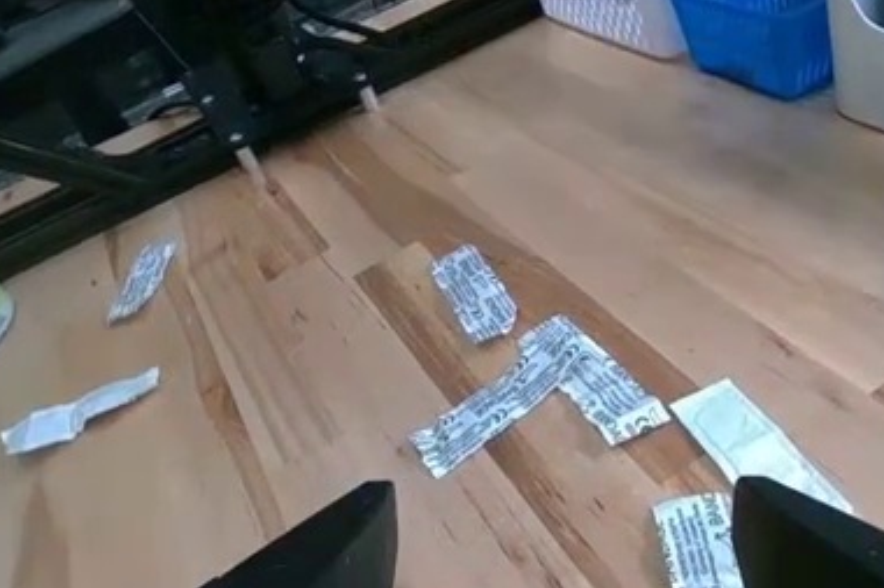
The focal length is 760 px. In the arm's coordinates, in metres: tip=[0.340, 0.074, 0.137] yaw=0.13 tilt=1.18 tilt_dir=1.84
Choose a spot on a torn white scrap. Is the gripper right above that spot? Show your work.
Torn white scrap: pixel (54, 424)
Where the gripper would land: below the image
Error right in the image ≈ -0.306 m
Error up in the image ≈ 0.203 m
Image right, in the arm's axes = (cos(yaw), sin(yaw)) = (cos(0.13), sin(0.13)) = (0.992, 0.130)
Image up, in the arm's axes = (-sin(yaw), cos(yaw)) = (-0.130, 0.992)
Move = error right × image right + error up × image up = -0.306 × (0.992, 0.130) + 0.203 × (-0.130, 0.992) = (-0.330, 0.162) m
New position = tip + move = (0.340, 0.074) + (-0.330, 0.162) = (0.010, 0.236) m
Distance to move = √((-0.330)² + 0.162²) = 0.368 m
Lined up (within 0.02 m)? 0.368 ≥ 0.02, so no
